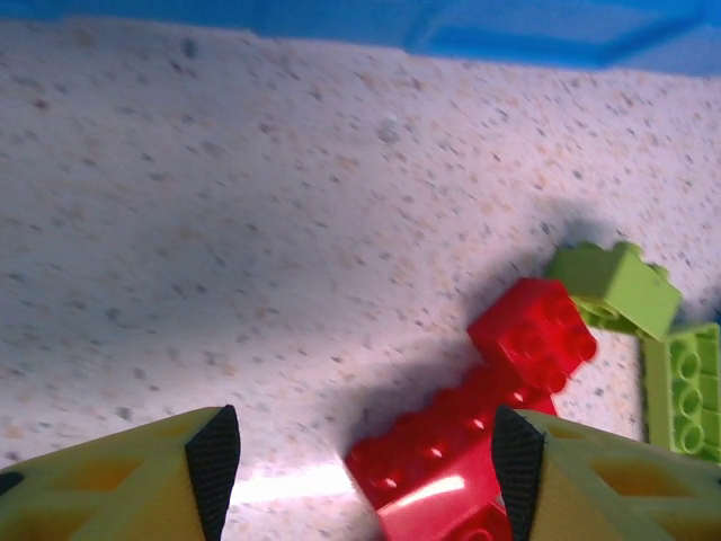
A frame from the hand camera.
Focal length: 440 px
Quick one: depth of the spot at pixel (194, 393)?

Roughly 12.9 centimetres.

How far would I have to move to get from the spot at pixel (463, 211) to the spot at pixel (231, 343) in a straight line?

Roughly 9.0 centimetres.

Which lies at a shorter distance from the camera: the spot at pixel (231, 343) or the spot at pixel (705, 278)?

The spot at pixel (231, 343).

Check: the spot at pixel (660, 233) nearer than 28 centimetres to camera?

Yes.

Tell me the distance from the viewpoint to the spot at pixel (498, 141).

Roughly 15.9 centimetres.

